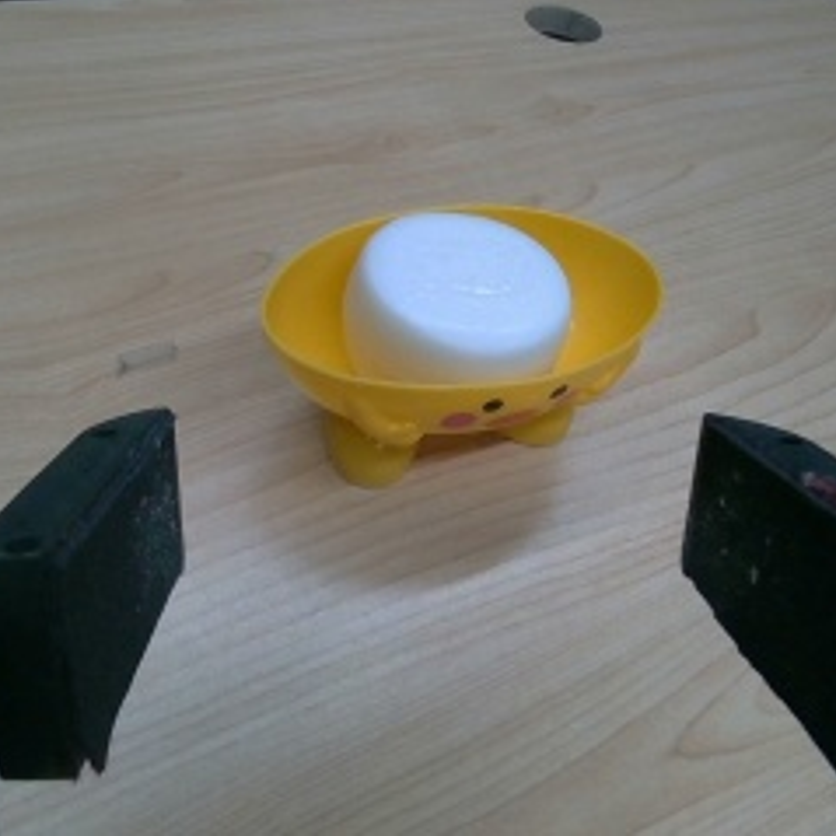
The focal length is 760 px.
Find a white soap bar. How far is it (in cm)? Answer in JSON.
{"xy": [459, 292], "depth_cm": 21.2}
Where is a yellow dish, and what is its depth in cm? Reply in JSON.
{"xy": [383, 414], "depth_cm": 20.8}
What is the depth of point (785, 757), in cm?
20.7
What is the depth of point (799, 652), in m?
0.079
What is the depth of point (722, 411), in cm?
28.4
